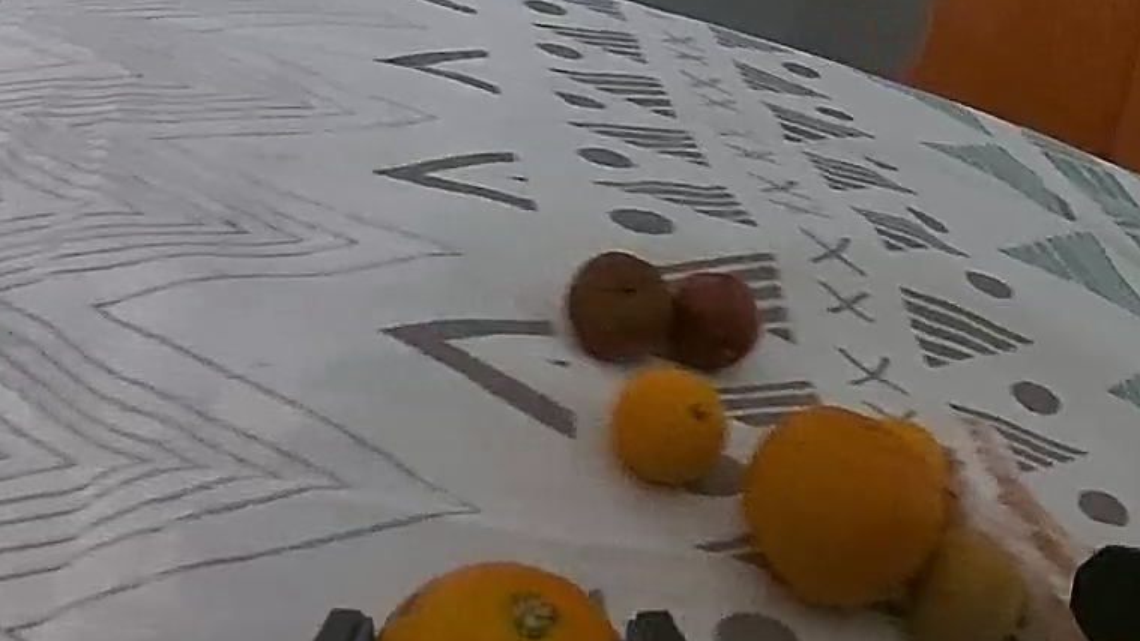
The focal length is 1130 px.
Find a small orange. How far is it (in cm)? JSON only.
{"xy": [670, 418], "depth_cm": 23.2}
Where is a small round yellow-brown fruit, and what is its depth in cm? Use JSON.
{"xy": [963, 607], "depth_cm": 21.3}
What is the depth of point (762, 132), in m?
0.417
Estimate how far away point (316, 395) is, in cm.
23.1
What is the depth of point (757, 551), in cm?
21.9
